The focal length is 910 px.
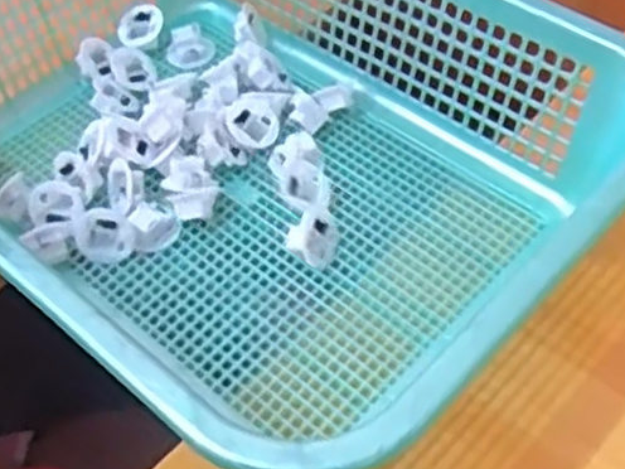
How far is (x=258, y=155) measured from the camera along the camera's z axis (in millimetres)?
551

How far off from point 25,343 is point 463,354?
50.7 centimetres

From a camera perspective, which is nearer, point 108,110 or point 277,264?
point 277,264

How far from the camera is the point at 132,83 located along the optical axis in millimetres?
597

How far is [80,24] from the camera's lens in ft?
1.986

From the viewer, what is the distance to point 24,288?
37.6 centimetres

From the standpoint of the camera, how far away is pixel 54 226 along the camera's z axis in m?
0.505

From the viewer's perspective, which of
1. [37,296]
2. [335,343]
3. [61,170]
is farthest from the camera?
[61,170]

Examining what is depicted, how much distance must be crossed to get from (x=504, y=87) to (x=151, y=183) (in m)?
0.211

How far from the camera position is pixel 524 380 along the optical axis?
462 mm

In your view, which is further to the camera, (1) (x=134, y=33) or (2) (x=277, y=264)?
(1) (x=134, y=33)

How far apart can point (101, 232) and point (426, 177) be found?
0.195 metres

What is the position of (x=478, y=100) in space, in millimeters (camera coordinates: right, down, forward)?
(98, -79, 540)

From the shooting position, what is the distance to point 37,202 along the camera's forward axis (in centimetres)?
52.0

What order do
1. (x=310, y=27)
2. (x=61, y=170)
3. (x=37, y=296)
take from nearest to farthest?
(x=37, y=296) < (x=61, y=170) < (x=310, y=27)

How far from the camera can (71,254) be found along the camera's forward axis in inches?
19.98

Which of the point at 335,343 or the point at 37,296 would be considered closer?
the point at 37,296

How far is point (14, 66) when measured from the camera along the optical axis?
58.6cm

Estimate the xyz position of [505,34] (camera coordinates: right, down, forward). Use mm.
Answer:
(107, -111, 506)

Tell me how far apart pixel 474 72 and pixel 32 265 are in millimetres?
280

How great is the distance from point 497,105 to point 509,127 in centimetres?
1.5

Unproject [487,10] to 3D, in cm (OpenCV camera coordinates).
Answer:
(9.7, -12.4, 50.6)

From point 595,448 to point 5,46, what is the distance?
1.377ft
